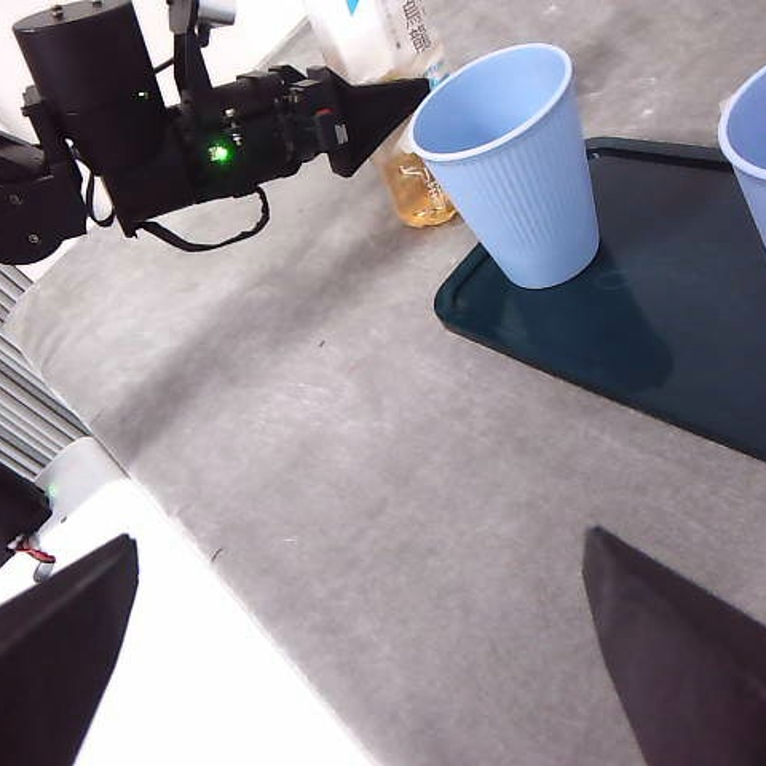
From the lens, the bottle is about 40.1 cm away.
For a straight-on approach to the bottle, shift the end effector 0.7 cm to the right and 10.3 cm up.
